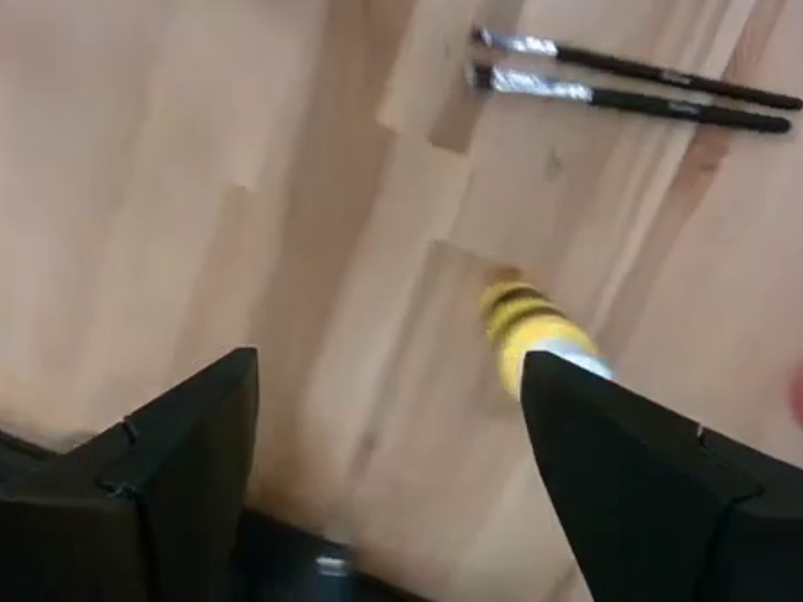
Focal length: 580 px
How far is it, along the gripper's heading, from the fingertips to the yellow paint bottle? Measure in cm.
approximately 9.7 centimetres
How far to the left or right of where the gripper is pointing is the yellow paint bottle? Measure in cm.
right 6.0 centimetres
